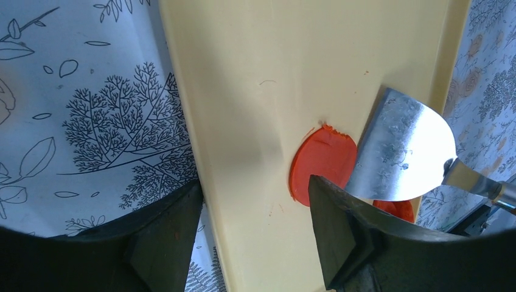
[request] If this photo were flipped horizontally, which side would the scraper seen at [409, 162] be on, left or right?
[reply] left
[request] If I crop the image to keep only what lies right of the gripper, will the scraper seen at [409, 162] still be in the crop?
[reply] yes
